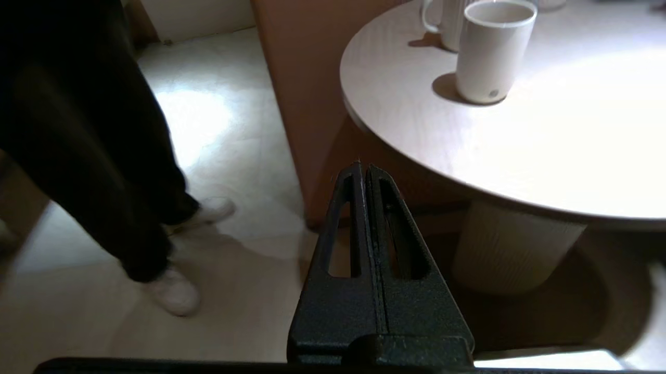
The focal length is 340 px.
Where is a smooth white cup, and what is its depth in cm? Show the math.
Pixel: (479, 60)
Endpoints: (460, 45), (523, 55)
Size in the image = sqrt((523 - 460)^2 + (55 - 45)^2) = 64 px
Actual size: about 7.1 cm
Depth = focal length * actual size / size in the image = 340 * 7.1 / 64 = 37.7 cm
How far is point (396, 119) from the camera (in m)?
0.43
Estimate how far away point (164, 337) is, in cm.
102.7
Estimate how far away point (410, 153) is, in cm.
38.6
